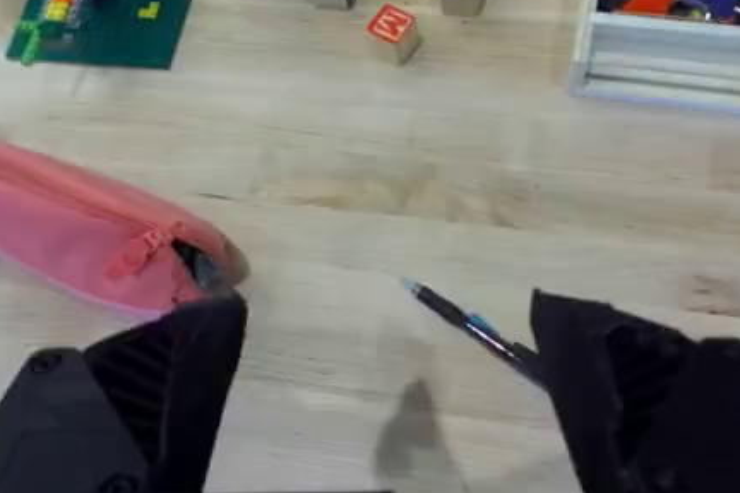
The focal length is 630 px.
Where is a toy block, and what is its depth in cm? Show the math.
Pixel: (389, 24)
Endpoints: (377, 13), (415, 51)
Size in the image = √((415 - 377)² + (51 - 13)²) = 54 px
Actual size ≈ 4.1 cm
Distance = focal length × actual size / size in the image = 630 × 4.1 / 54 = 47.8 cm
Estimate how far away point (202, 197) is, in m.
0.492
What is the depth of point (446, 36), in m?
0.510
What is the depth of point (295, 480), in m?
0.414
